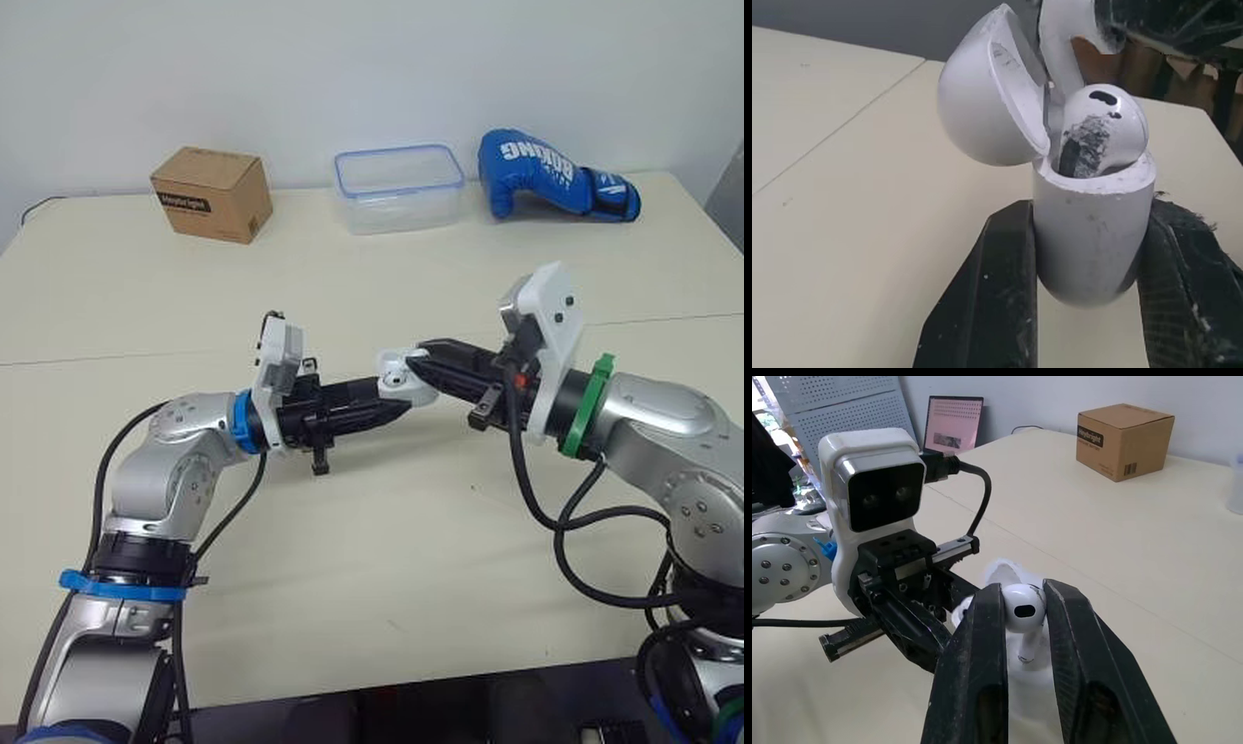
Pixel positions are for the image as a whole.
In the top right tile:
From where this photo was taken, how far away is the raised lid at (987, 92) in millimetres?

75 mm

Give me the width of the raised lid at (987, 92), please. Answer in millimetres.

18 mm

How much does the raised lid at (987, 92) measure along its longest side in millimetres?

26 mm

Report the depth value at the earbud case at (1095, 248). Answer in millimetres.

77 mm

